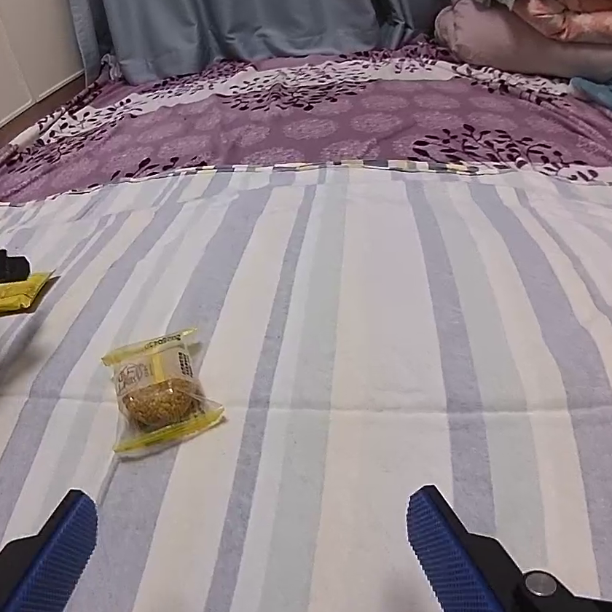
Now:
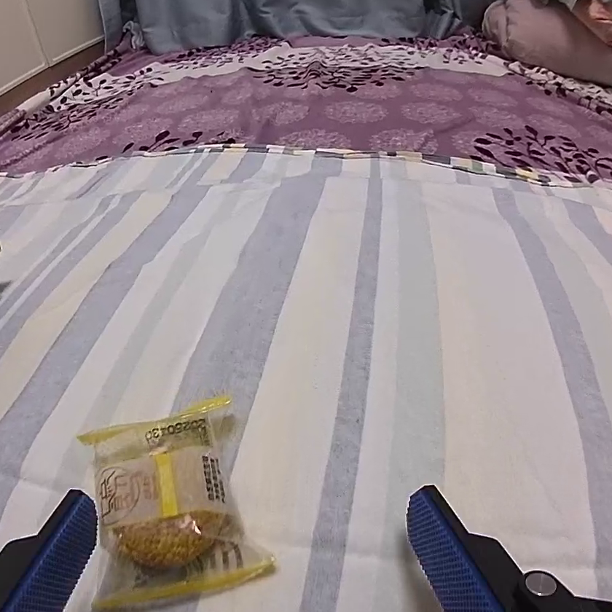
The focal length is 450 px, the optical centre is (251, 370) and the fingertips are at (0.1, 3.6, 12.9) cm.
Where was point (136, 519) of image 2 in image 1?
[140, 386]
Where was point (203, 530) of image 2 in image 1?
[181, 392]
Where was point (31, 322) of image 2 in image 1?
[57, 307]
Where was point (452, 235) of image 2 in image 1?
[361, 220]
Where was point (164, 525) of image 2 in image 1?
[156, 389]
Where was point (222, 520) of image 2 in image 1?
[191, 387]
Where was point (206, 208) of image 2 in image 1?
[182, 219]
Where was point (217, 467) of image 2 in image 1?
[188, 360]
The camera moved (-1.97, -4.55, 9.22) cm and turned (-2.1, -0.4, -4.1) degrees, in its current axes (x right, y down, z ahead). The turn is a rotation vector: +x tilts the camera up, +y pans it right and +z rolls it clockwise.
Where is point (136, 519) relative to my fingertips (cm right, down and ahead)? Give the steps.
Same point in image 1: (140, 386)
Lens distortion: small
Corrected for the turn = (140, 386) rotated by (2.1, 0.4, 4.1) degrees = (143, 362)
Disparity in y = 362 - 519 = -157 px
Pixels from centre = 362 - 370 = -8 px
Depth = (focal length · move down - pixels from centre · move ahead) / disparity = (450 · (-4.55) - (-8) · 9.22) / (-157) = (-2047.5 - (-73.76)) / (-157) = -1973.74 / (-157) = 12.6 cm
Right of the camera ≈ -3.4 cm
Down from the camera ≈ 4.5 cm
From the fingertips = (right, down, depth) - fingertips = (-3.4, 4.5, 12.6) - (0.1, 3.6, 12.9) = (-3.5, 0.9, -0.3) cm
Would closing now pinch that exact spot? maybe
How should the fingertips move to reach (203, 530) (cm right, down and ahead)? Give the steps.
Same point in image 1: (181, 392)
Lens distortion: small
Corrected for the turn = (181, 392) rotated by (2.1, 0.4, 4.1) degrees = (183, 371)
Disparity in y = 371 - 530 = -159 px
Pixels from centre = 371 - 370 = 1 px
Depth = (focal length · move down - pixels from centre · move ahead) / disparity = (450 · (-4.55) - 1 · 9.22) / (-159) = (-2047.5 - 9.22) / (-159) = -2056.72 / (-159) = 12.9 cm
Right of the camera ≈ -1.5 cm
Down from the camera ≈ 4.8 cm
From the fingertips = (right, down, depth) - fingertips = (-1.5, 4.8, 12.9) - (0.1, 3.6, 12.9) = (-1.6, 1.2, 0.0) cm
Would closing now pinch that exact spot? maybe
